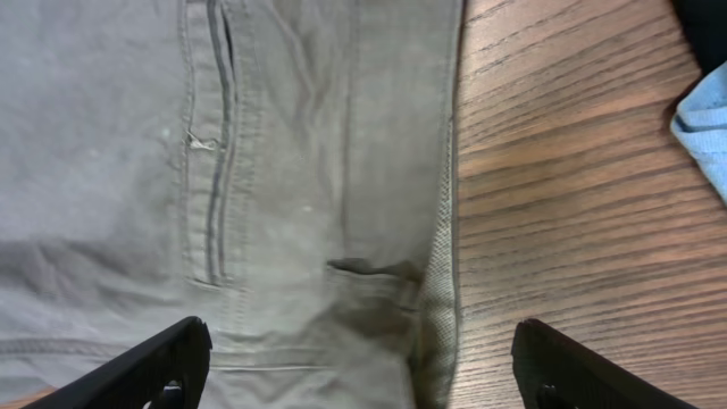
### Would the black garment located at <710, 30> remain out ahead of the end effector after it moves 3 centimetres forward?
Yes

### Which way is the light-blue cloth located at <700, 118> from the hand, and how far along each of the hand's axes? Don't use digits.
Twelve centimetres right / five centimetres up / six centimetres forward

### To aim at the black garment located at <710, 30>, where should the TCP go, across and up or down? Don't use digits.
Twelve centimetres right / seven centimetres up

